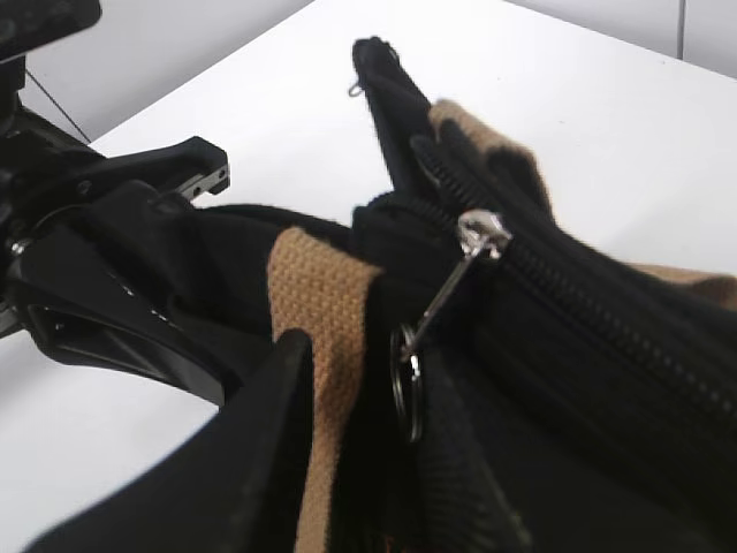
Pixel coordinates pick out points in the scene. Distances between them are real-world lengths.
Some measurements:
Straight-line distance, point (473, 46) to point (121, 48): 35.6 cm.
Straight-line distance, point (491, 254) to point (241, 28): 61.6 cm.
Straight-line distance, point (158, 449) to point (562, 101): 37.3 cm.
